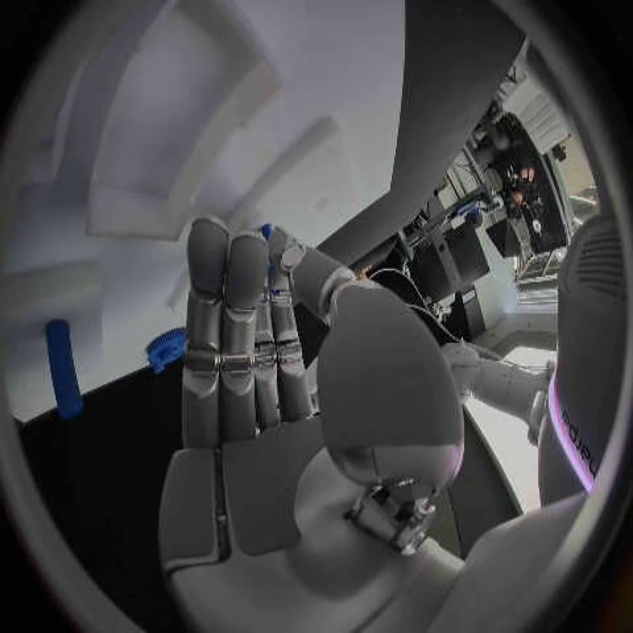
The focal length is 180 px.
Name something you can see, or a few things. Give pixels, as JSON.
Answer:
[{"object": "board", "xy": [158, 119]}, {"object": "blue peg", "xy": [62, 368]}]

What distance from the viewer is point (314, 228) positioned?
0.184 m

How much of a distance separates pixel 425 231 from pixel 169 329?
4.054 ft

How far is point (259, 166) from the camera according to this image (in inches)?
3.08

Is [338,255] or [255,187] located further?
[338,255]

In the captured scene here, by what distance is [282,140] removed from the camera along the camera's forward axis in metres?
0.071

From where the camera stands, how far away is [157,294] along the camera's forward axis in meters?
0.109

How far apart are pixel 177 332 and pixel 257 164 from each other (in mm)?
192

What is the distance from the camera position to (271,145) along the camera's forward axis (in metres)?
0.071

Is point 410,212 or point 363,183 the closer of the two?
point 363,183

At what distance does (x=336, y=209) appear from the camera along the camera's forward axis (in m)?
0.172

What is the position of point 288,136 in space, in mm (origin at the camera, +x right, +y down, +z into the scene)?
(-11, -71, 71)

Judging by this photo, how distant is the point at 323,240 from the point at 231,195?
172mm

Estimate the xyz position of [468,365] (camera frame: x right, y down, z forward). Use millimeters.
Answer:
(366, 92, 312)

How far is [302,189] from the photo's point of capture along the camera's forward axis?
0.368 feet

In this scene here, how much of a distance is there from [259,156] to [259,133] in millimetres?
11

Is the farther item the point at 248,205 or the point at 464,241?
the point at 464,241

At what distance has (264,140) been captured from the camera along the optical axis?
66 mm
